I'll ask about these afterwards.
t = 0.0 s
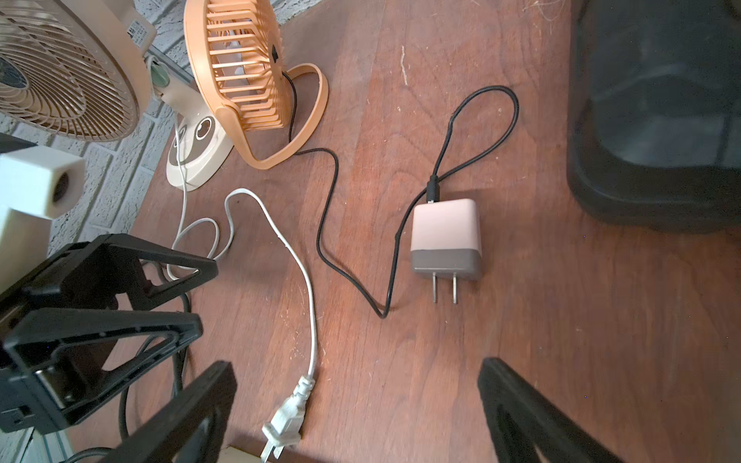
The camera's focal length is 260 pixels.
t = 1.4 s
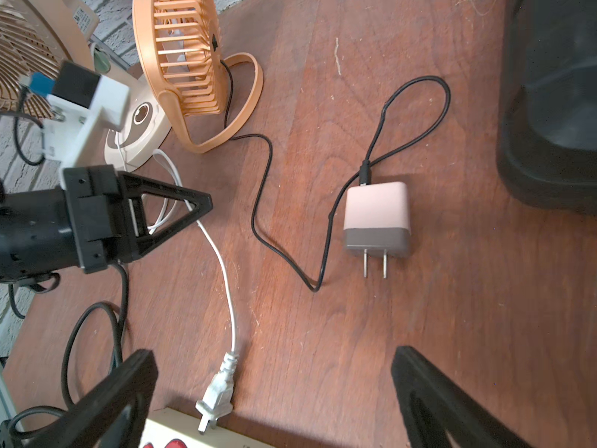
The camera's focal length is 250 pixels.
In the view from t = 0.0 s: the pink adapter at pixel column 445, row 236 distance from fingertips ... 0.094 meters
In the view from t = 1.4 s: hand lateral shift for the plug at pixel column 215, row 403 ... 0.050 meters left
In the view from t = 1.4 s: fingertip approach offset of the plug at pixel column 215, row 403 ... 0.056 meters
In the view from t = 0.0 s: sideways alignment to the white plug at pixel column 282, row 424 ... 0.057 meters left
